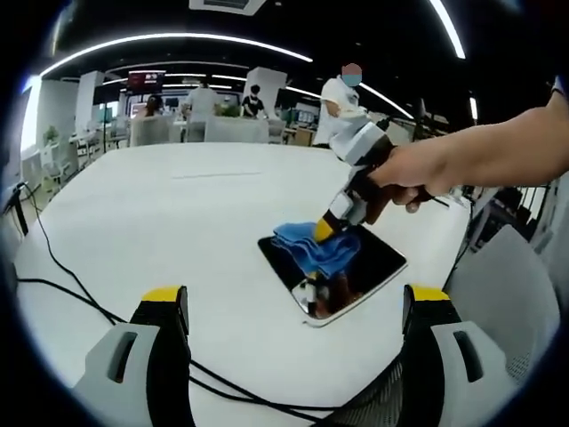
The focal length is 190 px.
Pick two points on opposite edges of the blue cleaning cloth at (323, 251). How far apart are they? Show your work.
Physical span ≈ 12.6 cm
Endpoints: (273, 239), (351, 259)
Span in pixels = √((351 - 273)² + (259 - 239)²) = 81 px
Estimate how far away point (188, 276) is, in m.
0.209
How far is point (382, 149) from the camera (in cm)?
21.5
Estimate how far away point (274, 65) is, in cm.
429.8
